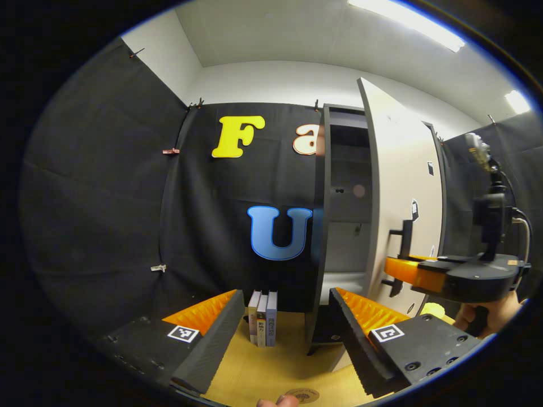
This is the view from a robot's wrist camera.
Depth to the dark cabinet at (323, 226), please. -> 41.9 centimeters
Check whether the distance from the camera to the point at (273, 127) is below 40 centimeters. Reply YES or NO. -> NO
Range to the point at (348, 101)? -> 96.2 centimeters
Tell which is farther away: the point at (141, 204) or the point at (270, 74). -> The point at (270, 74)
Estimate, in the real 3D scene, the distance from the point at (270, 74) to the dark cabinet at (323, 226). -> 132.8 centimeters
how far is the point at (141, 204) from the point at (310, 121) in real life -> 105.2 centimeters
